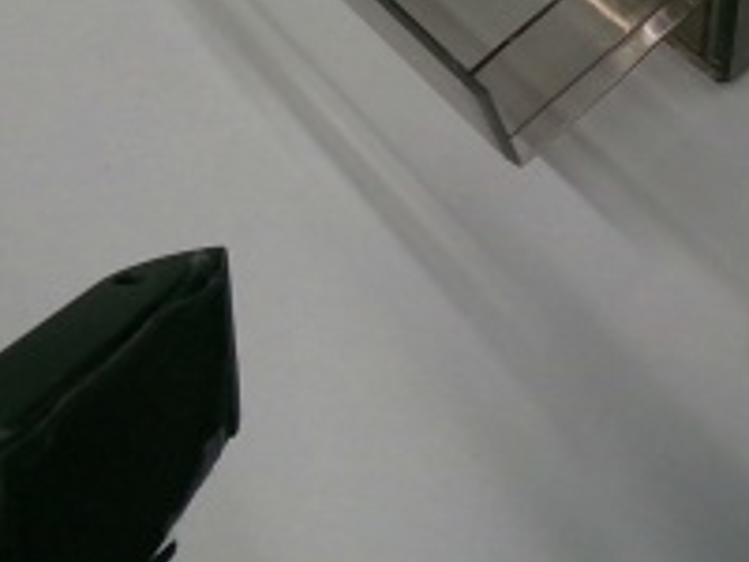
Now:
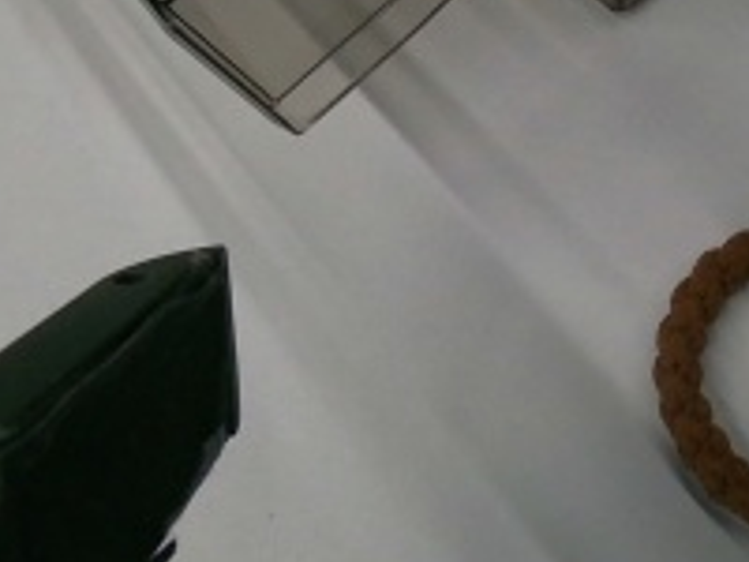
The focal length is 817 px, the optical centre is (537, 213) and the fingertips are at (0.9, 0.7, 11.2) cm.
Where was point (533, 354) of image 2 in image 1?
[677, 334]
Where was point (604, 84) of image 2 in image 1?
[713, 136]
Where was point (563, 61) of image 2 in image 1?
[680, 119]
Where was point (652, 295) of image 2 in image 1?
out of view
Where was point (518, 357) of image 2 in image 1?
[662, 337]
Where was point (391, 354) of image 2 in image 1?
[563, 336]
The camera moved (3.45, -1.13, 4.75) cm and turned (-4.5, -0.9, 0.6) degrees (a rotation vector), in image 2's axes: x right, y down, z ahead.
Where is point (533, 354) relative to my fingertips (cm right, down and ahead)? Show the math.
Same point in image 1: (677, 334)
Lens distortion: small
With the camera's turn undone = (677, 334) rotated by (4.5, 0.9, -0.6) degrees = (690, 268)
Shift in x = 690 - 533 = 157 px
Pixels from centre = 690 - 537 = 153 px
Depth = (focal length * move right - pixels from centre * move ahead) / shift = (817 * 3.45 - 153 * 4.75) / 157 = (2818.65 - 726.75) / 157 = 2091.9 / 157 = 13.3 cm
Right of the camera = (x - centre x) * depth / focal length = (533 - 537) * 13.3 / 817 = -0.1 cm
Down from the camera = (y - centre y) * depth / focal length = (354 - 213) * 13.3 / 817 = 2.3 cm
From the fingertips = (right, down, depth) - fingertips = (-0.1, 2.3, 13.3) - (0.9, 0.7, 11.2) = (-1.0, 1.6, 2.1) cm
Between the fingers? no
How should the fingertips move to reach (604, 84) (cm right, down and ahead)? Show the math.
Same point in image 1: (713, 136)
Lens distortion: small
With the camera's turn undone = (713, 136) rotated by (4.5, 0.9, -0.6) degrees = (727, 68)
Shift in x = 727 - 604 = 123 px
Pixels from centre = 727 - 537 = 190 px
Depth = (focal length * move right - pixels from centre * move ahead) / shift = (817 * 3.45 - 190 * 4.75) / 123 = (2818.65 - 902.5) / 123 = 1916.15 / 123 = 15.6 cm
Right of the camera = (x - centre x) * depth / focal length = (604 - 537) * 15.6 / 817 = 1.3 cm
Down from the camera = (y - centre y) * depth / focal length = (84 - 213) * 15.6 / 817 = -2.5 cm
From the fingertips = (right, down, depth) - fingertips = (1.3, -2.5, 15.6) - (0.9, 0.7, 11.2) = (0.4, -3.2, 4.4) cm
Between the fingers? no
